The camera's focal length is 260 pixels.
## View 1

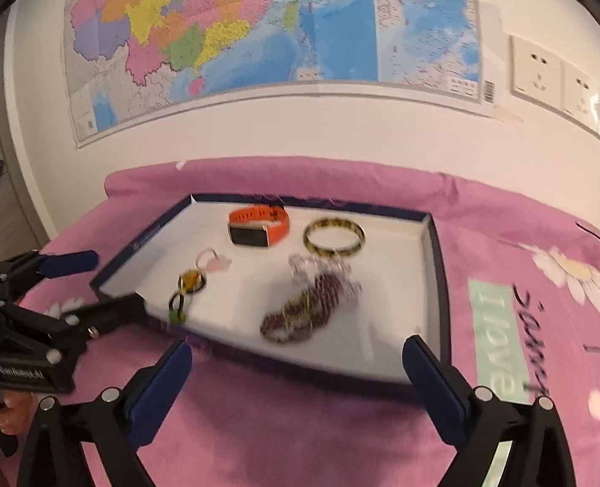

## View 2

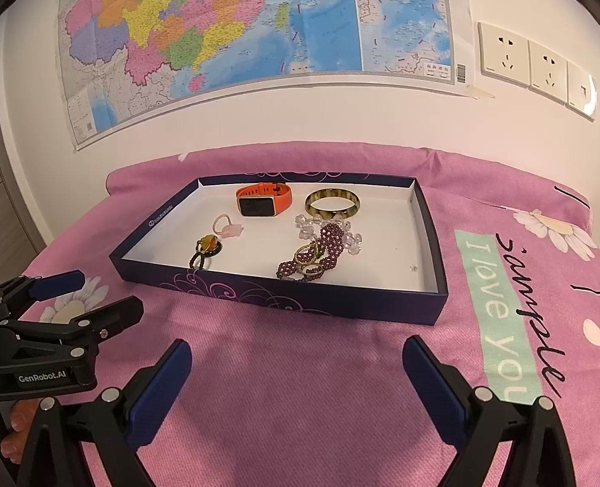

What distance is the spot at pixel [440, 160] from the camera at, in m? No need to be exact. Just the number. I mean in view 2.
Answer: 0.33
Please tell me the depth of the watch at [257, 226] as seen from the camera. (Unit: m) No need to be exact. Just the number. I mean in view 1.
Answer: 0.25
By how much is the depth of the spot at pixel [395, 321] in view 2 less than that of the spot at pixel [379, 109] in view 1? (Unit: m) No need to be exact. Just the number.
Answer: 0.13
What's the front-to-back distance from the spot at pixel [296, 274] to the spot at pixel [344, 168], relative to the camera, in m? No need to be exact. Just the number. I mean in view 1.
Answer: 0.12
